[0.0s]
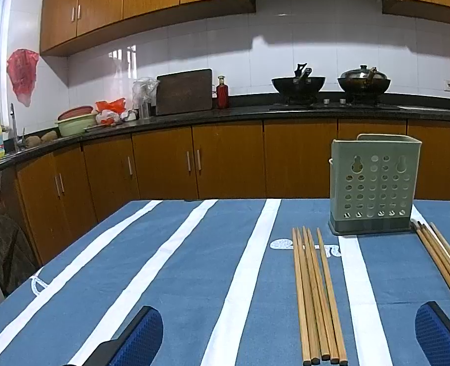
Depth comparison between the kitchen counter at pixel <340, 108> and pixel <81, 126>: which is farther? pixel <81, 126>
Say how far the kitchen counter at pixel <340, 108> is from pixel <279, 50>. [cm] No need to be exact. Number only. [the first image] 72
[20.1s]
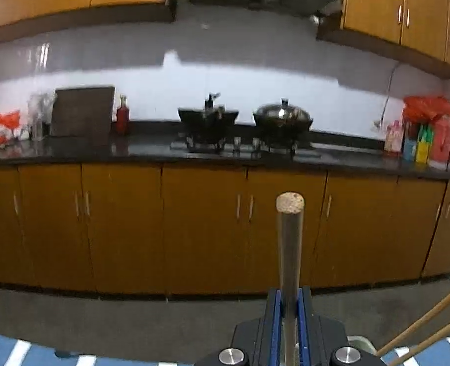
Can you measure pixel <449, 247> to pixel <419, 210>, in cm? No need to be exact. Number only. 44
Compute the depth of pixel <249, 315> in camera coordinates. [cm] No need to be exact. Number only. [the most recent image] 141
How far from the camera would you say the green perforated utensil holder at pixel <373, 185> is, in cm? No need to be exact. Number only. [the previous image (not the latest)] 40
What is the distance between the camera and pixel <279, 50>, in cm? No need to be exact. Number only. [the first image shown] 192
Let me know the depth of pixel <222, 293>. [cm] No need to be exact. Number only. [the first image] 32
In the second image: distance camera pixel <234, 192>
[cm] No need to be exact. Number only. 135
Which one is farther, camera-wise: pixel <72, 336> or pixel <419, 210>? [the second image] pixel <419, 210>
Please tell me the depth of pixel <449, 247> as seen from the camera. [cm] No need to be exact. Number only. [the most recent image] 154
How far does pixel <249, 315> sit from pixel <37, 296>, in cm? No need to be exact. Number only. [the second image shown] 120
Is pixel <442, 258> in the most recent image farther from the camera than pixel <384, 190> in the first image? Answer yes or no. Yes.
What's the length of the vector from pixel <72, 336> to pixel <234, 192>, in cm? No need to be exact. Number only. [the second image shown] 102
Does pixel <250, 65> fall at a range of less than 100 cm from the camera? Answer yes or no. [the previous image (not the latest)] No.
